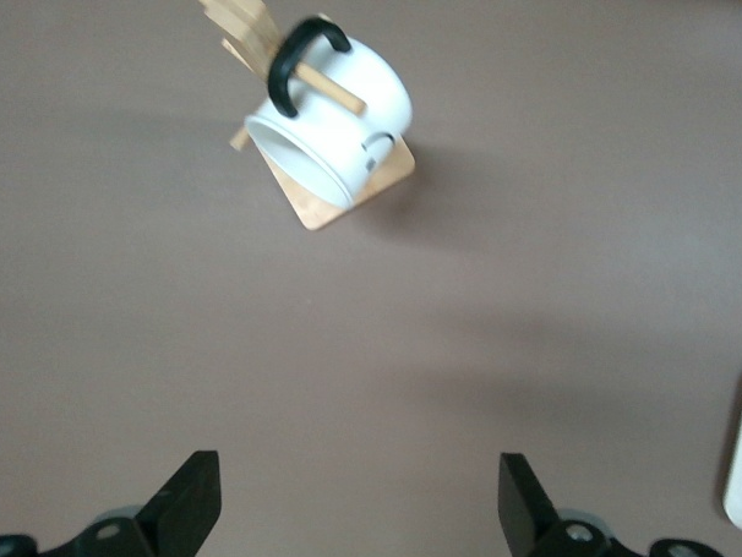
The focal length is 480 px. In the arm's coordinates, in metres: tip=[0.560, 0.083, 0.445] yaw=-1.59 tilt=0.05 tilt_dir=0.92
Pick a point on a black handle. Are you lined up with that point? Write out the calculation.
Black handle: pixel (314, 27)
Spot straight below the gripper: (397, 327)
Error right in the picture ≈ -0.035 m
Error up in the picture ≈ 0.217 m
Picture right, in the arm's axes = (cos(yaw), sin(yaw)) = (cos(-1.59), sin(-1.59)) = (-0.019, -1.000)
Picture up, in the arm's axes = (-sin(yaw), cos(yaw)) = (1.000, -0.019)
Move = error right × picture right + error up × picture up = -0.035 × (-0.019, -1.000) + 0.217 × (1.000, -0.019) = (0.218, 0.031) m
Goal = tip + move = (0.560, 0.083) + (0.218, 0.031) = (0.778, 0.114) m
Length of the move = √(0.218² + 0.031²) = 0.220 m
Lined up (within 0.02 m)? 0.220 ≥ 0.02, so no
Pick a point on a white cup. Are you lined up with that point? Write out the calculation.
White cup: pixel (329, 147)
Spot straight below the gripper: (397, 327)
Error right in the picture ≈ -0.032 m
Error up in the picture ≈ 0.153 m
Picture right, in the arm's axes = (cos(yaw), sin(yaw)) = (cos(-1.59), sin(-1.59)) = (-0.019, -1.000)
Picture up, in the arm's axes = (-sin(yaw), cos(yaw)) = (1.000, -0.019)
Move = error right × picture right + error up × picture up = -0.032 × (-0.019, -1.000) + 0.153 × (1.000, -0.019) = (0.154, 0.029) m
Goal = tip + move = (0.560, 0.083) + (0.154, 0.029) = (0.714, 0.112) m
Length of the move = √(0.154² + 0.029²) = 0.157 m
Lined up (within 0.02 m)? 0.157 ≥ 0.02, so no
